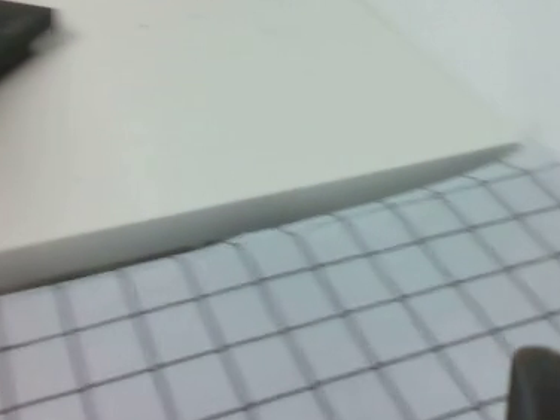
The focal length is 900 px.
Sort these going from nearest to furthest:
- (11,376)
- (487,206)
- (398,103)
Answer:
1. (11,376)
2. (487,206)
3. (398,103)

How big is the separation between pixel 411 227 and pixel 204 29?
36.0 cm

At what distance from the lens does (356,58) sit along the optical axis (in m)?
0.82

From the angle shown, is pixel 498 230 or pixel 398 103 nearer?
pixel 498 230

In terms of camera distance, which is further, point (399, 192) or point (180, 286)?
point (399, 192)

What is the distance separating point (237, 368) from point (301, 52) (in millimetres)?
399

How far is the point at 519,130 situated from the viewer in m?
0.71

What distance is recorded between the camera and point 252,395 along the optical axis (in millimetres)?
488

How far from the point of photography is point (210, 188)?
0.65 meters

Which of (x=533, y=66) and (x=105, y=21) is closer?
(x=533, y=66)

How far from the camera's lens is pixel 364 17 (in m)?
0.89

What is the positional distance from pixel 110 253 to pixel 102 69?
0.772 ft

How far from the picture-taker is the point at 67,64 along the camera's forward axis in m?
0.80

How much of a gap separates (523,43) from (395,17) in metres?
0.20

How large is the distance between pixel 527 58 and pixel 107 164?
33.0 centimetres

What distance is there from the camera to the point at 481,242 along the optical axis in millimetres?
588

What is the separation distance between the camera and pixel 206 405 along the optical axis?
48.3cm

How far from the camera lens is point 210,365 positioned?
50.6cm

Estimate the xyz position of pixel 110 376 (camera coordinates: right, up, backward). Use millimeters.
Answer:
(-92, -91, -501)

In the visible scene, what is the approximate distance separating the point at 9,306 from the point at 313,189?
0.742 ft

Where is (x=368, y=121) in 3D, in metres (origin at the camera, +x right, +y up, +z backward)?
(0.072, 0.072, -0.727)

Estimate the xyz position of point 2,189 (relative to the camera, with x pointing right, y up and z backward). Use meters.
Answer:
(-0.195, 0.015, -0.645)

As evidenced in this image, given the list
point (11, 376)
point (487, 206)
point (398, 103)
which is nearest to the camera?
point (11, 376)
